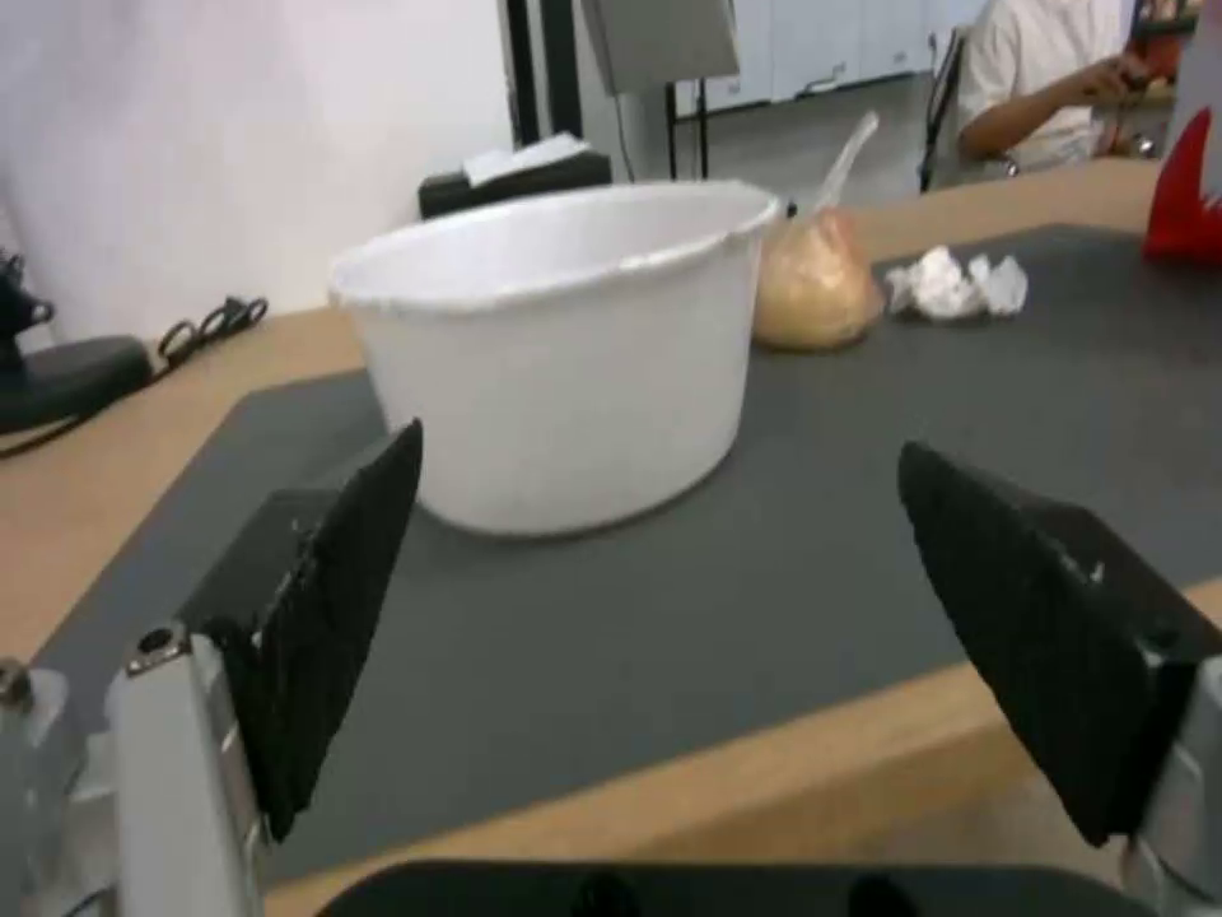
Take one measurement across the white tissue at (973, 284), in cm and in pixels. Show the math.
Actual span: about 9.4 cm
Endpoints: (889, 284), (1027, 284)
Span in the image = 1027 - 889 = 138 px
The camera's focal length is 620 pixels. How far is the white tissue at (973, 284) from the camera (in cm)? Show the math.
Depth = focal length * actual span / span in the image = 620 * 9.4 / 138 = 42.2 cm
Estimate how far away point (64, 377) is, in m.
0.518
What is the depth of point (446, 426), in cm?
26.0
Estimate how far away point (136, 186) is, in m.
0.695
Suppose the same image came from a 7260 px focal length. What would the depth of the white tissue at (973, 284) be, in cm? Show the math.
Depth = focal length * actual span / span in the image = 7260 * 9.4 / 138 = 494.5 cm
